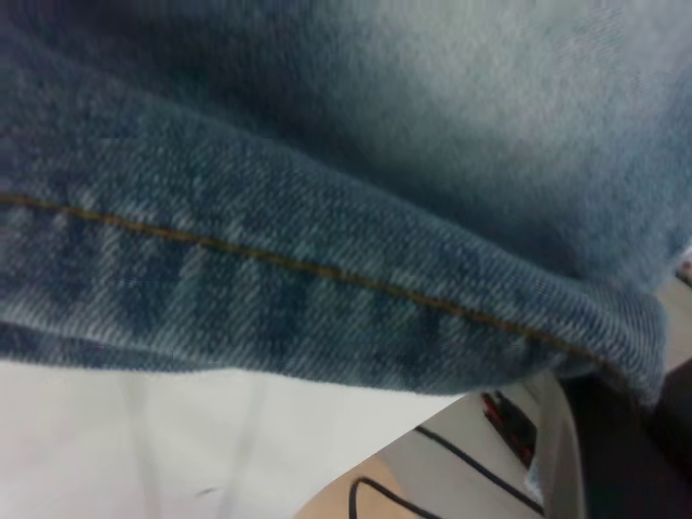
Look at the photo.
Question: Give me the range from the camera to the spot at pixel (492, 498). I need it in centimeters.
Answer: I'd estimate 60.5cm.

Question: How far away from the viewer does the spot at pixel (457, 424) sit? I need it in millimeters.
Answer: Its depth is about 645mm.

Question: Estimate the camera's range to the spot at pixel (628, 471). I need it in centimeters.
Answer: Roughly 8.9cm.

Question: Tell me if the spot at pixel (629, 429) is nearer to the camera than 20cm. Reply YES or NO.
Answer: YES.

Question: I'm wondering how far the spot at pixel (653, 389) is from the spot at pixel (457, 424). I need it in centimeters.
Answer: Roughly 55.8cm.

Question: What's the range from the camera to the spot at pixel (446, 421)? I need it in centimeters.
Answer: Somewhere near 64.7cm.

